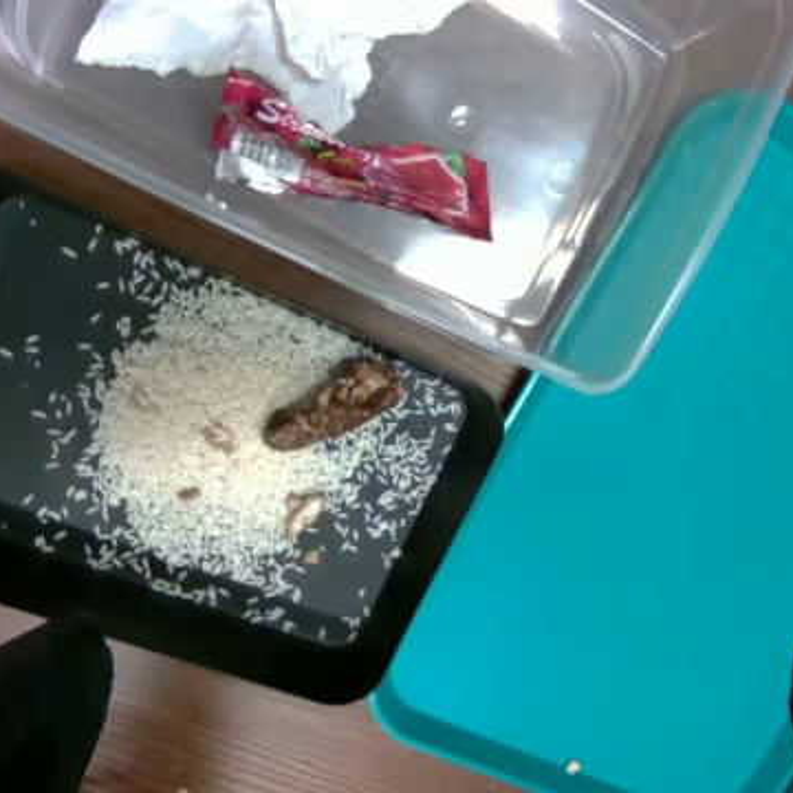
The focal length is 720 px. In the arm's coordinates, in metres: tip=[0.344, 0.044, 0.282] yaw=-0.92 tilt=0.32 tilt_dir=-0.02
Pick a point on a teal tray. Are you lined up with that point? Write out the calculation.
Teal tray: pixel (723, 507)
Where the gripper would land: (338, 349)
Offset right in the image ≈ 0.228 m
Offset up in the image ≈ -0.100 m
Image right, in the arm's axes = (cos(yaw), sin(yaw)) = (cos(-0.92), sin(-0.92)) = (0.606, -0.796)
Image up, in the arm's axes = (-sin(yaw), cos(yaw)) = (0.796, 0.606)
Move = offset right × image right + offset up × image up = 0.228 × (0.606, -0.796) + (-0.100) × (0.796, 0.606) = (0.059, -0.242) m
New position = tip + move = (0.344, 0.044) + (0.059, -0.242) = (0.403, -0.198) m
Length of the move = √(0.059² + (-0.242)²) = 0.249 m
Lined up (within 0.02 m)? 0.249 ≥ 0.02, so no
